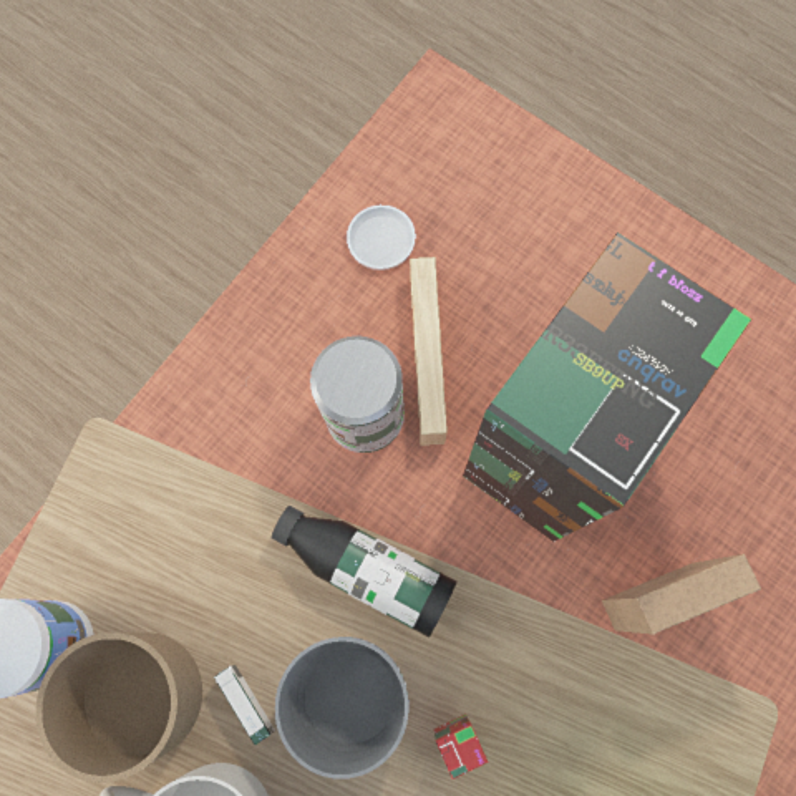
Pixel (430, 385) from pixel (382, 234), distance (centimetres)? 16.2
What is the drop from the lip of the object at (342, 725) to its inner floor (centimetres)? 7.9
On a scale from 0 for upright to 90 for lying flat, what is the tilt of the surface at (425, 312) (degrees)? 90
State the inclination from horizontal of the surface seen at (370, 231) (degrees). 1
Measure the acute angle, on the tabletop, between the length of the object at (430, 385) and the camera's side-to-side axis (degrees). 87
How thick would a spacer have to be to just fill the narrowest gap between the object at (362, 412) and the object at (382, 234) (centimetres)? 9.5
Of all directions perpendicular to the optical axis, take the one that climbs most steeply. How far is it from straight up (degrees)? 76
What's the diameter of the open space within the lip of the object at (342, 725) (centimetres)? 8.8
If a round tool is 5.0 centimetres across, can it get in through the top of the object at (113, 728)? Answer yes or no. yes
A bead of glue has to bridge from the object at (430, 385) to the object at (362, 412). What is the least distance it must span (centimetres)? 1.2
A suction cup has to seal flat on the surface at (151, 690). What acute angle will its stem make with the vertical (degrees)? 0
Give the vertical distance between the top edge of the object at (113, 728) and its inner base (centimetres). 7.6
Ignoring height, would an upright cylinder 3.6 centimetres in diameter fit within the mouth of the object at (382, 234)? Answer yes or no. yes
